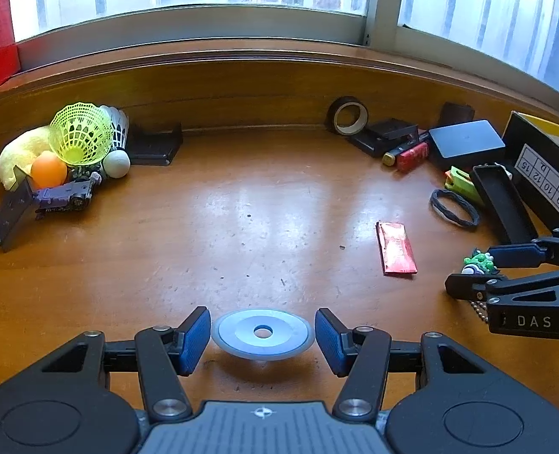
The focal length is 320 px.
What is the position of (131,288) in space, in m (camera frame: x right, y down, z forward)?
(-0.098, 0.041, 0.193)

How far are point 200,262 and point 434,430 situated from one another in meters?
0.190

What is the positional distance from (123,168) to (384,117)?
32.9cm

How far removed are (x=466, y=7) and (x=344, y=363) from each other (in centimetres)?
80.8

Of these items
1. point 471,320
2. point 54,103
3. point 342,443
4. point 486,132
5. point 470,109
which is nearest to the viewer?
point 342,443

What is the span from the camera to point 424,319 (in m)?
0.197

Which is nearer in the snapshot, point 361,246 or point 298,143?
point 361,246

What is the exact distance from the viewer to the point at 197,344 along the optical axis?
115mm

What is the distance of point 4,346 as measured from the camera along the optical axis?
5.54 inches

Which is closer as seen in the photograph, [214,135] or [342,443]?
[342,443]

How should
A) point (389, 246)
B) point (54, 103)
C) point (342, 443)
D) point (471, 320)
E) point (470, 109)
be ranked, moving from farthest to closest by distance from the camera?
point (470, 109)
point (54, 103)
point (389, 246)
point (471, 320)
point (342, 443)

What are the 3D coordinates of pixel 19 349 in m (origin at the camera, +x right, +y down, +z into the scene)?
(-0.169, 0.079, 0.143)

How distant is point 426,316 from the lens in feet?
0.650

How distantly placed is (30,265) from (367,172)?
0.331 meters

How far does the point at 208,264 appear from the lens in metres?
0.215

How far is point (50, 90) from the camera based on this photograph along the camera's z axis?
10.52 inches

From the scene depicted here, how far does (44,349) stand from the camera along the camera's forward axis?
148mm

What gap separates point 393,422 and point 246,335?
105mm

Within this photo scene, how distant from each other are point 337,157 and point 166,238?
0.675 ft

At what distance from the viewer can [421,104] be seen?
0.391m

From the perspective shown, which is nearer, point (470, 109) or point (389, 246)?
point (389, 246)

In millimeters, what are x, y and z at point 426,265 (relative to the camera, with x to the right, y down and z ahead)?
(118, 30, 234)

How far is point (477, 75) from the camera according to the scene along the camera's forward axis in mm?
480
